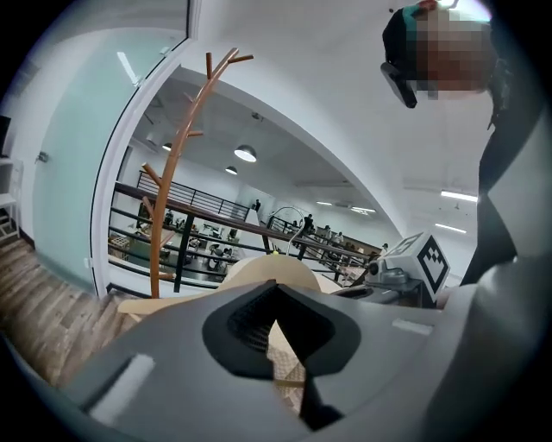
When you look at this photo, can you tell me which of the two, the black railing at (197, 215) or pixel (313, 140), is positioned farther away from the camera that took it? Pixel (313, 140).
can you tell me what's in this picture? a fisheye view from a gripper in a bright indoor space, with a wooden coat rack by a railing, a frosted glass door on the left, and a person with a blurred face at the upper right.
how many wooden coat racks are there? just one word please one
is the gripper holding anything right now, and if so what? it doesn't look like the gripper is clearly holding anything.
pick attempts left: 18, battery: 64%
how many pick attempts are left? there are 18 pick attempts left.
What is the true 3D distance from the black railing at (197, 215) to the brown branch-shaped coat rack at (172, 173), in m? 0.79 m.
